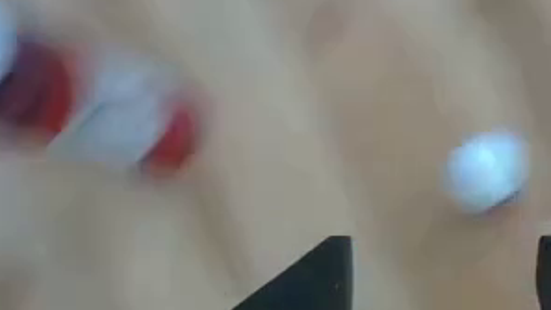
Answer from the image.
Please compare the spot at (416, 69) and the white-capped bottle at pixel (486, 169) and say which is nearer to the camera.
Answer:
white-capped bottle at pixel (486, 169)
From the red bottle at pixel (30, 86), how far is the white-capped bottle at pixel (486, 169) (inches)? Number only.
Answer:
4.6
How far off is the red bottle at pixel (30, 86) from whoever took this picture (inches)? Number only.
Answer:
6.6
